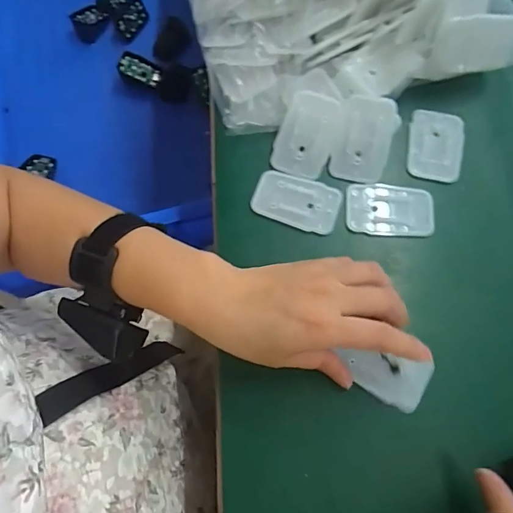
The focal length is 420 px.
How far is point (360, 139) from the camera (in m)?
0.344
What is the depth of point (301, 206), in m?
0.344
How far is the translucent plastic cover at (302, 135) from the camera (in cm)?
35.0
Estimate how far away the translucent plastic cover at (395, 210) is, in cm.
34.2
